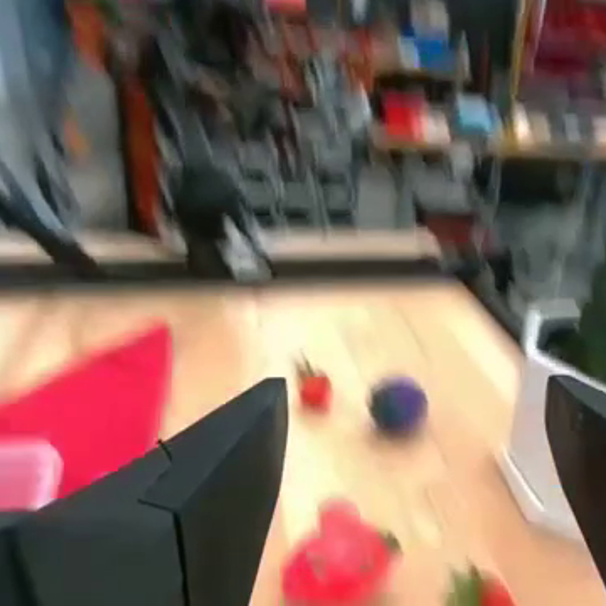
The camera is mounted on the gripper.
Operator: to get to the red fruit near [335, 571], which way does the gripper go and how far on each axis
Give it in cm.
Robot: Left: 2.7 cm, down: 20.2 cm, forward: 14.8 cm
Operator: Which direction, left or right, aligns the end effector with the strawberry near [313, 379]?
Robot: Left
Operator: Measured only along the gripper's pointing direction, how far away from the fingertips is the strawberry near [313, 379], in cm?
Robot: 36.0 cm
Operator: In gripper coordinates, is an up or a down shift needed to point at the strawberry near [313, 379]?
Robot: Down
